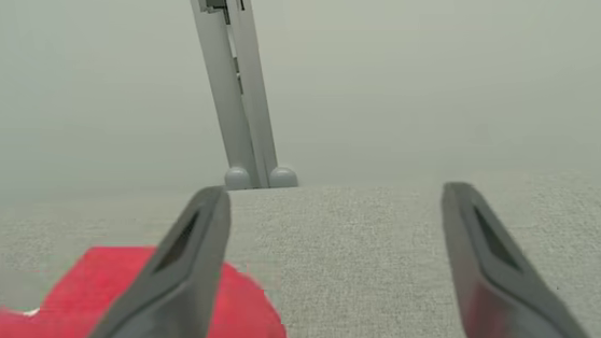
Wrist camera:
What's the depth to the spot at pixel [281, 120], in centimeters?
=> Depth: 73.3 centimeters.
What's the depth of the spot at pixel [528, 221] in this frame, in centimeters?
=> It's about 35.9 centimeters away.
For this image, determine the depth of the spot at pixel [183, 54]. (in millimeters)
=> Looks like 719 millimeters.
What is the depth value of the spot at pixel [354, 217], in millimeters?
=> Looks like 393 millimeters.
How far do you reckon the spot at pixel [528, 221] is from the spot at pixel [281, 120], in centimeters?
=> Straight line: 42.7 centimeters.
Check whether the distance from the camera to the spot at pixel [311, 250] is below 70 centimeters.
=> Yes.
